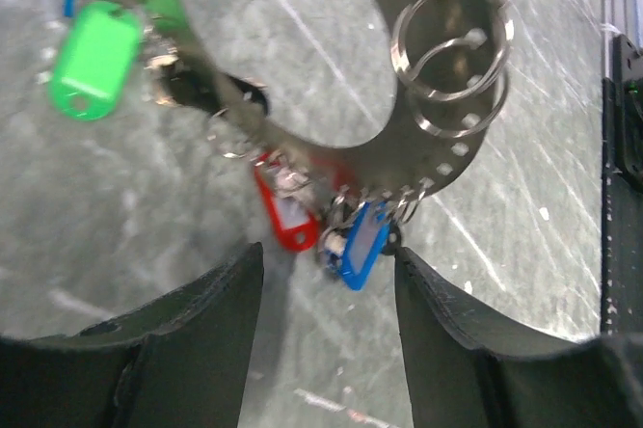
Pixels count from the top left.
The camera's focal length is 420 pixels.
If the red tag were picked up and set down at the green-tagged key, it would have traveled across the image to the left.
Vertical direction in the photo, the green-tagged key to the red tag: down.
